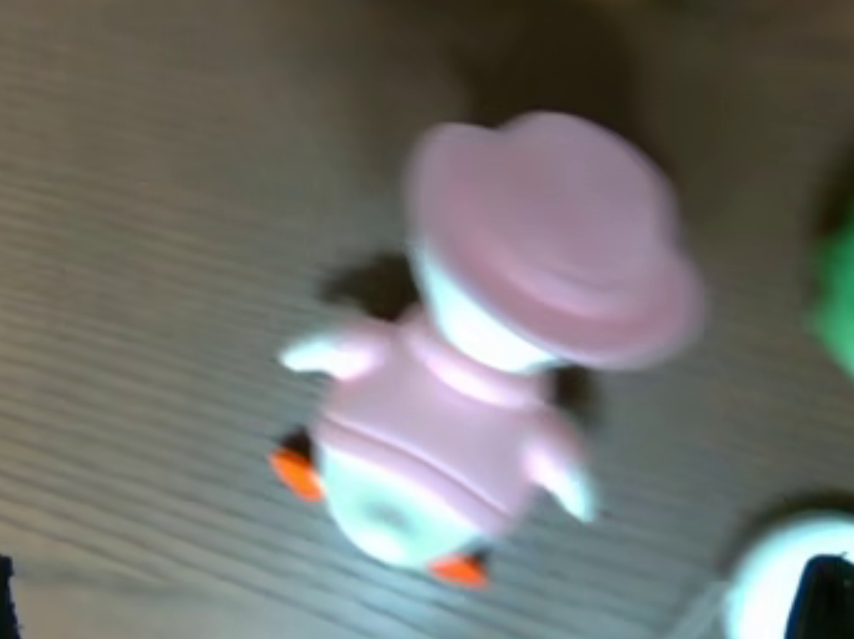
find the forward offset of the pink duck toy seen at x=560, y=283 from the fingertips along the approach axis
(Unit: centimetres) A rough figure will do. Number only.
7

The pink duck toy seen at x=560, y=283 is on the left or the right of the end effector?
right

